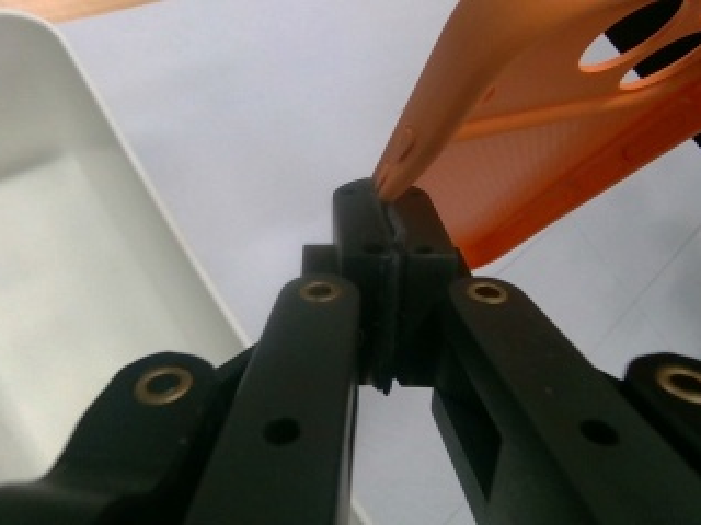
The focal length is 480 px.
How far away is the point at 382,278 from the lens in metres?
0.090

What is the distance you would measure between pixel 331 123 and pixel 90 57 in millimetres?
162

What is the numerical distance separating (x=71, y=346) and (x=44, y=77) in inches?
5.12

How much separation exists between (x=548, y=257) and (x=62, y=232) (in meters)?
0.341

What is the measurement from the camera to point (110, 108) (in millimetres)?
290

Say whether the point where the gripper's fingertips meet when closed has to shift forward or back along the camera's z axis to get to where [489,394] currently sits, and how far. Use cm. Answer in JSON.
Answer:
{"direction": "back", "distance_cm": 4.2}

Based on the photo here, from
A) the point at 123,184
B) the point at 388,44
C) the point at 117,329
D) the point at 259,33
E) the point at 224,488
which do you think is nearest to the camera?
the point at 224,488

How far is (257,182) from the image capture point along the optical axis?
310 millimetres

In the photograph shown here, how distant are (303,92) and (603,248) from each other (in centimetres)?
28.5

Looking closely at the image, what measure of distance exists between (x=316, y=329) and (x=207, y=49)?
0.321 m

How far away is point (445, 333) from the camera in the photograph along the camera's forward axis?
83 mm

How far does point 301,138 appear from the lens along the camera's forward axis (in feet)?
1.102

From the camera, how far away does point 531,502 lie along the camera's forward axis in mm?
56

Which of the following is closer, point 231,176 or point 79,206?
point 79,206

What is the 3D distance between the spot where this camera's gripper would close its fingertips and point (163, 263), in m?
0.169

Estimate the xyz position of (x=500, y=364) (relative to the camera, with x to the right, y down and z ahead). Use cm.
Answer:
(2.0, 1.4, 6.4)

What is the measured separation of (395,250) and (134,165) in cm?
14.1

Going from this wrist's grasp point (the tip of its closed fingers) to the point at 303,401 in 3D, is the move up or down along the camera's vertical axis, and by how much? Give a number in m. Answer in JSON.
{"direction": "down", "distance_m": 0.022}

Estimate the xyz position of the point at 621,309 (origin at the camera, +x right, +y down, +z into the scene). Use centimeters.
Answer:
(22.4, 3.9, 39.4)

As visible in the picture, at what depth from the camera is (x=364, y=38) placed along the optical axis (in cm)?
39.6

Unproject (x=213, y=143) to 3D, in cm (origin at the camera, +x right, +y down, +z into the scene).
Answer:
(-8.9, -7.8, 30.9)

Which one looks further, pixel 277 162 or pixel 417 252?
pixel 277 162

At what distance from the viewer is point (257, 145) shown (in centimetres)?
32.0

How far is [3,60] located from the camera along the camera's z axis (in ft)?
0.663

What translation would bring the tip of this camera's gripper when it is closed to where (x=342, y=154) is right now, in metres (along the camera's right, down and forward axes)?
(-0.009, -0.074, 0.237)

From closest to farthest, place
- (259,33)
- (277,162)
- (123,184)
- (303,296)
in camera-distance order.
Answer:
(303,296), (123,184), (277,162), (259,33)

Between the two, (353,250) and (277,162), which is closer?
(353,250)
